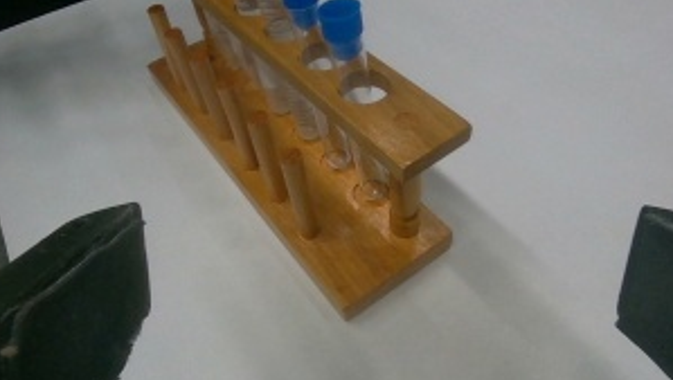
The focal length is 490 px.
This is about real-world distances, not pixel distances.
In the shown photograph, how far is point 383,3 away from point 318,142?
0.594 feet

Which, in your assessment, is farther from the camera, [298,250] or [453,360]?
[298,250]

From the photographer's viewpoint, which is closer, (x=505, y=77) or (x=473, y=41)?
(x=505, y=77)

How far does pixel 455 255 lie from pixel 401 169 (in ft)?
0.296

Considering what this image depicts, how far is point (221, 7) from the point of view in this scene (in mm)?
257

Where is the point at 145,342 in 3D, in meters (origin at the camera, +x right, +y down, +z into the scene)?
(-0.091, 0.073, 0.230)

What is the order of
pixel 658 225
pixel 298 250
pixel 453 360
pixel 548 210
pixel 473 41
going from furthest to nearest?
pixel 473 41, pixel 548 210, pixel 298 250, pixel 453 360, pixel 658 225

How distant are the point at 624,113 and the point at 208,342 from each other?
277 millimetres

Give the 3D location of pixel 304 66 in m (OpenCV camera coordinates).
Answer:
(-0.014, -0.055, 0.219)

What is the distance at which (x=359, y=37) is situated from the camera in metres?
0.184

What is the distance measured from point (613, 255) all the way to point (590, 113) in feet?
0.344

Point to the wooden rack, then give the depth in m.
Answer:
(386, 129), 0.189 m

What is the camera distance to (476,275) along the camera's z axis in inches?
9.44

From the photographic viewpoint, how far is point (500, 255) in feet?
0.807

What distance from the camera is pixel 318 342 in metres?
0.224

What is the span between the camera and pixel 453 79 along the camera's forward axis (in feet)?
1.106

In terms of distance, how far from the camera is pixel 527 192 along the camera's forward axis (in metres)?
0.270

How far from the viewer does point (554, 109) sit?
12.24 inches
